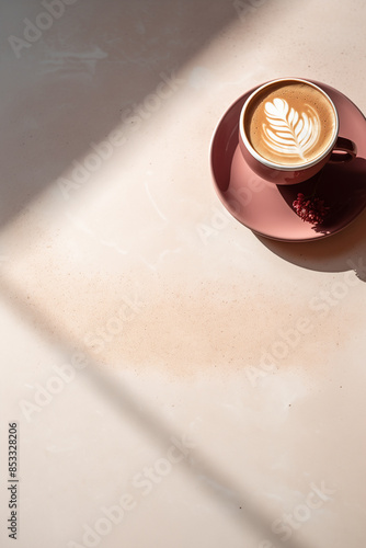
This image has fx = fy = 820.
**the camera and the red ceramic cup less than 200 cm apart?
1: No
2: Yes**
2: Yes

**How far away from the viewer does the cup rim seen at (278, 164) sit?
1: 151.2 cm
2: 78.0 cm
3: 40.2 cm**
2: 78.0 cm

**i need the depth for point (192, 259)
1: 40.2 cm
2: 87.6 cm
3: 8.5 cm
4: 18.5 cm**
2: 87.6 cm

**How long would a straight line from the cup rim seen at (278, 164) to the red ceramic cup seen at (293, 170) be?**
1.4 cm

